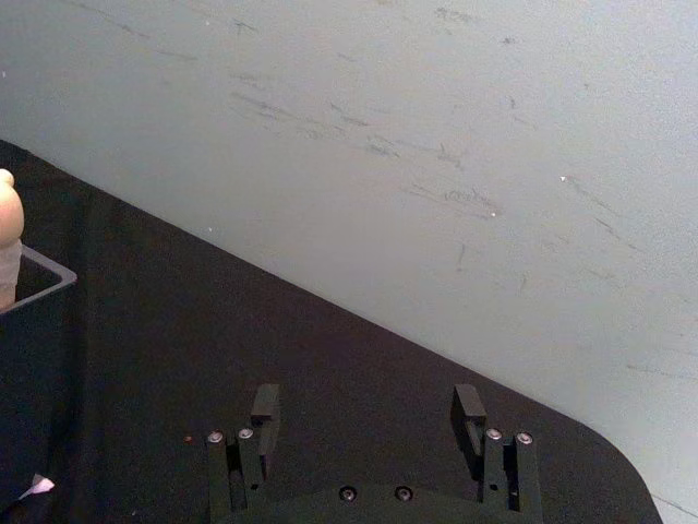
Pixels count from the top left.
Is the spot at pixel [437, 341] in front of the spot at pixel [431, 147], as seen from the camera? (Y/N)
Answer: N
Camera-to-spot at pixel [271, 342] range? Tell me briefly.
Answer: That's 373 mm.
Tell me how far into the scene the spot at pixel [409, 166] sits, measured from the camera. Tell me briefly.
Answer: I'd estimate 392 mm.
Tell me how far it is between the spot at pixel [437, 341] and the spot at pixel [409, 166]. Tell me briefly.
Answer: They're about 181 mm apart.
